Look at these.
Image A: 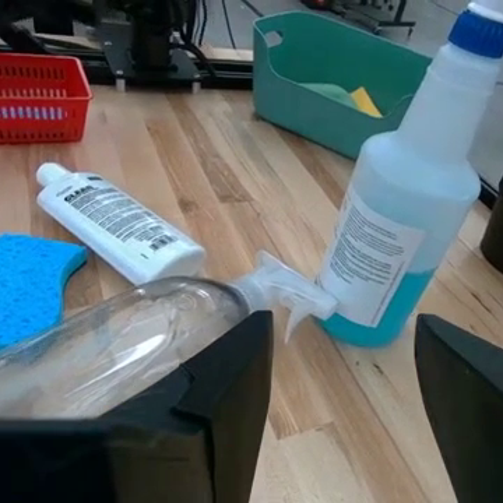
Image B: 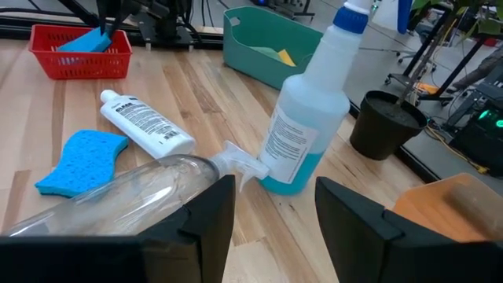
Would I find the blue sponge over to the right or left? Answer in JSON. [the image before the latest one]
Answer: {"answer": "left"}
